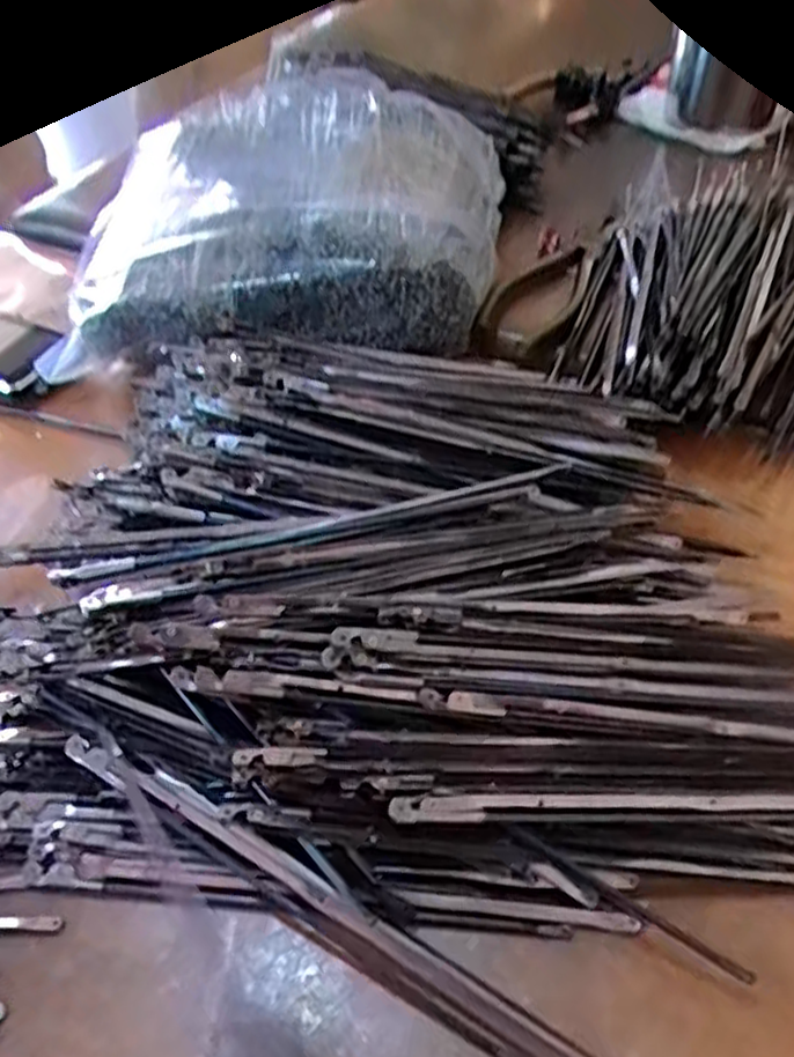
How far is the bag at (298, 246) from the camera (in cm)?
48.6
